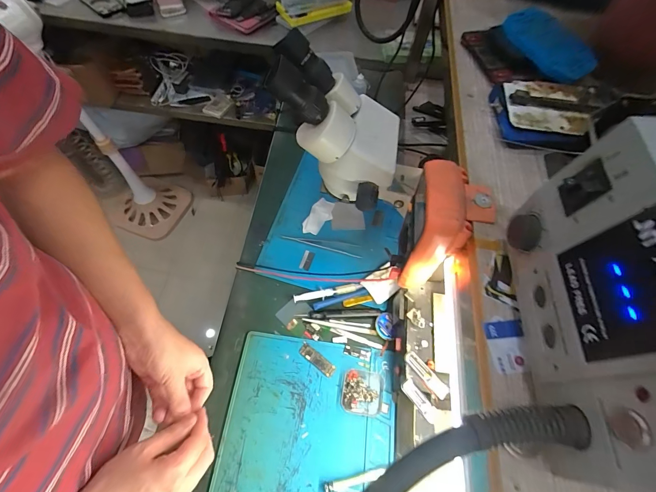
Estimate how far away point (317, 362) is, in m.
0.529
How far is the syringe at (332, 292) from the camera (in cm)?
57.9
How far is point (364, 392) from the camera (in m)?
0.495
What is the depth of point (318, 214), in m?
0.649
